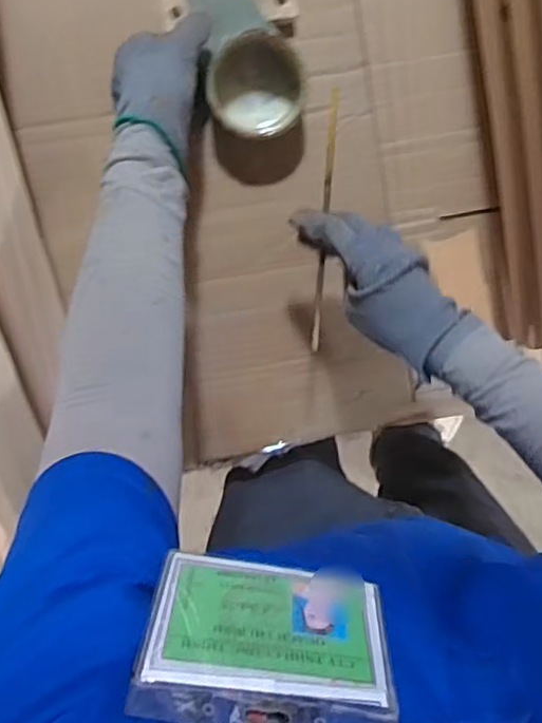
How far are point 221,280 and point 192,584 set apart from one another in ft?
1.156

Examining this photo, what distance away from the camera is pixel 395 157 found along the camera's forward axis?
1.864 feet

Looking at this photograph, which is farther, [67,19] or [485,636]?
[67,19]

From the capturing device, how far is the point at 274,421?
631 millimetres

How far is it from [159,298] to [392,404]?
0.992 feet

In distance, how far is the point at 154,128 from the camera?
430 millimetres

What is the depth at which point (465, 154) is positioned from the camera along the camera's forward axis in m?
0.572

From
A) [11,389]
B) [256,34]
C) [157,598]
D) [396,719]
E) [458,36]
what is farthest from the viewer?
[458,36]

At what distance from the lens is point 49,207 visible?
0.575 meters

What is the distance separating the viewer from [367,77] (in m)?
0.558

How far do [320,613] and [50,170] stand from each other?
1.513 feet

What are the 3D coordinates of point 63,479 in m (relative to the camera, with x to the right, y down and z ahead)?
(-0.104, 0.059, 0.329)

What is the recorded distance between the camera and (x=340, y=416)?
2.062 ft

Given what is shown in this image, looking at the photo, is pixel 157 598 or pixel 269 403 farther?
pixel 269 403

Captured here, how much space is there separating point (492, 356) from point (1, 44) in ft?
1.579

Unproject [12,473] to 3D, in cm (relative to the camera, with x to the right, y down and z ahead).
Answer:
(-15.7, 6.8, 39.6)

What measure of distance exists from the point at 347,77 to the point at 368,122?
1.72 inches

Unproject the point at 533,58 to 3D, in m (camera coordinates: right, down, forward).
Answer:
(0.185, -0.214, 0.436)

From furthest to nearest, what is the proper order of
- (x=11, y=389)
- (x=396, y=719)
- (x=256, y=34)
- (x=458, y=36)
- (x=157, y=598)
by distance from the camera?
(x=458, y=36) → (x=256, y=34) → (x=11, y=389) → (x=157, y=598) → (x=396, y=719)

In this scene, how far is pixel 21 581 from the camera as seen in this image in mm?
284

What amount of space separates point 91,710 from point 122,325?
0.720ft

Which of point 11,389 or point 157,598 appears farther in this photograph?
point 11,389

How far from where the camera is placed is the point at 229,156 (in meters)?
0.567
